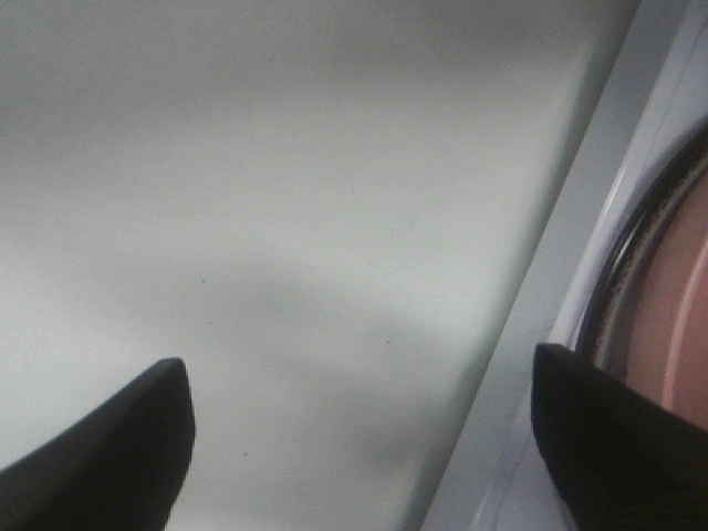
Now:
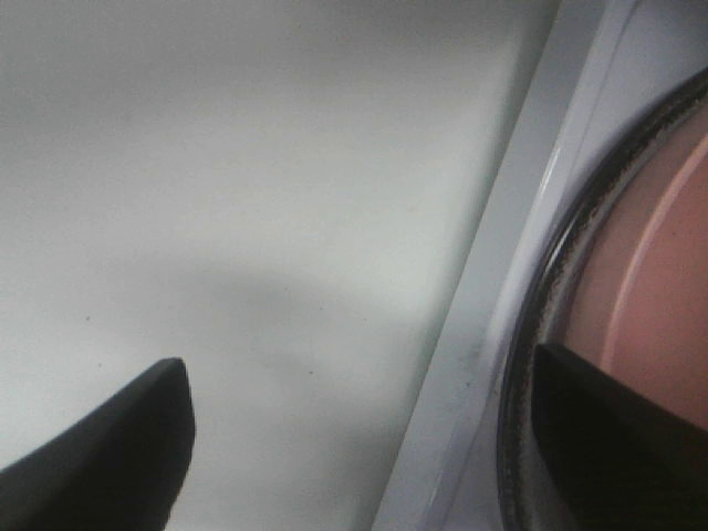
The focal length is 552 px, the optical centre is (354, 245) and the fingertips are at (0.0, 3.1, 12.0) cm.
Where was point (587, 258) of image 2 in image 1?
[651, 259]
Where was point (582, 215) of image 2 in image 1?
[652, 208]
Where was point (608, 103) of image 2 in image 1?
[680, 106]
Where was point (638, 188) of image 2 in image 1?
out of view
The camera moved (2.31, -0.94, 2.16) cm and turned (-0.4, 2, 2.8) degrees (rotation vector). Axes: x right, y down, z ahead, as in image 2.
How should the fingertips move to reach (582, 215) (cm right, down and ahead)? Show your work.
Match in image 1: (652, 208)
Lens distortion: small
Without the rotation = (652, 208) rotated by (0.4, -2, -2.8) degrees = (626, 191)
Disparity in x = 626 − 582 = 44 px
Pixels from centre = 626 − 354 = 272 px
Depth = (focal length × move right − pixels from centre × move ahead) ÷ disparity = (552 × 2.31 − 272 × 2.16) ÷ 44 = (1275.12 − 587.52) ÷ 44 = 687.6 ÷ 44 = 15.6 cm
Right of the camera = (x − centre x) × depth ÷ focal length = (582 − 354) × 15.6 ÷ 552 = 6.4 cm
Down from the camera = (y − centre y) × depth ÷ focal length = (215 − 245) × 15.6 ÷ 552 = -0.8 cm
From the fingertips = (right, down, depth) − fingertips = (6.4, -0.8, 15.6) − (0.0, 3.1, 12.0) = (6.4, -3.9, 3.6) cm
Between the fingers? no
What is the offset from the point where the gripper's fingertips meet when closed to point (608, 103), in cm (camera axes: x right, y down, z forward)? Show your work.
Match in image 1: (680, 106)
Lens distortion: small
Without the rotation = (680, 106) rotated by (0.4, -2, -2.8) degrees = (648, 90)
Disparity in x = 648 − 608 = 40 px
Pixels from centre = 648 − 354 = 294 px
Depth = (focal length × move right − pixels from centre × move ahead) ÷ disparity = (552 × 2.31 − 294 × 2.16) ÷ 40 = (1275.12 − 635.04) ÷ 40 = 640.08 ÷ 40 = 16.0 cm
Right of the camera = (x − centre x) × depth ÷ focal length = (608 − 354) × 16.0 ÷ 552 = 7.4 cm
Down from the camera = (y − centre y) × depth ÷ focal length = (103 − 245) × 16.0 ÷ 552 = -4.1 cm
From the fingertips = (right, down, depth) − fingertips = (7.4, -4.1, 16.0) − (0.0, 3.1, 12.0) = (7.4, -7.2, 4.0) cm
Between the fingers? no
